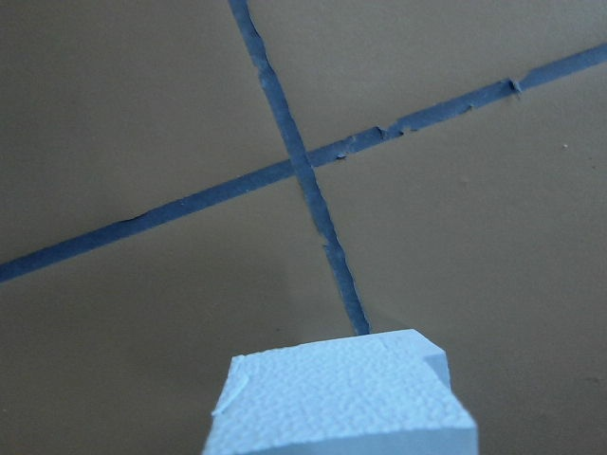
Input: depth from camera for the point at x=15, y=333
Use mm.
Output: ~241 millimetres
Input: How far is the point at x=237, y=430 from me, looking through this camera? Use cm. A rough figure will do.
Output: ~11 centimetres
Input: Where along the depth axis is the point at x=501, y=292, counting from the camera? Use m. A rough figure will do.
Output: ~0.24 metres
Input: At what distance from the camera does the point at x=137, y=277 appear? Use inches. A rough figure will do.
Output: ~10 inches
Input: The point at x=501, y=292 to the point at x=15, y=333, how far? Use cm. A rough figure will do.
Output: ~27 centimetres
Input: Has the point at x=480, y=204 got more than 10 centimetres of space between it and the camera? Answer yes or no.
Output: yes
